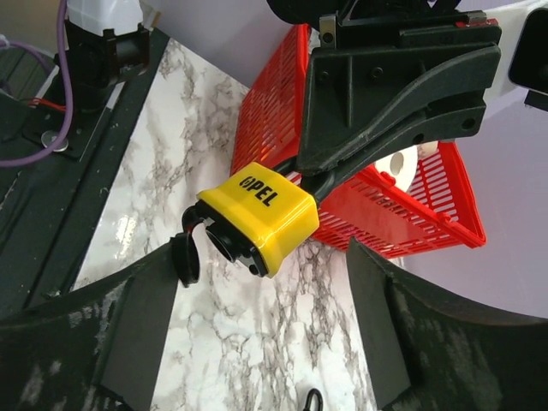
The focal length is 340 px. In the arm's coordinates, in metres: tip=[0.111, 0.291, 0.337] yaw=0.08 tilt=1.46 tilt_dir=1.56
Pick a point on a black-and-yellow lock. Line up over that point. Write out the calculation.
Black-and-yellow lock: at (258, 216)
Spot straight below the gripper: (262, 251)
Offset right in the picture ≈ -0.013 m
Offset up in the picture ≈ 0.007 m
Picture right, in the arm's axes = (cos(yaw), sin(yaw)) = (cos(0.08), sin(0.08)) = (0.997, 0.080)
Picture up, in the arm's axes = (-sin(yaw), cos(yaw)) = (-0.080, 0.997)
Move = offset right × picture right + offset up × picture up = -0.013 × (0.997, 0.080) + 0.007 × (-0.080, 0.997) = (-0.014, 0.006) m
New position = tip + move = (0.111, 0.291) + (-0.014, 0.006) = (0.097, 0.297) m
Distance to move = √((-0.014)² + 0.006²) = 0.015 m
Lined up to begin with (within 0.02 m)? 0.015 < 0.02, so yes
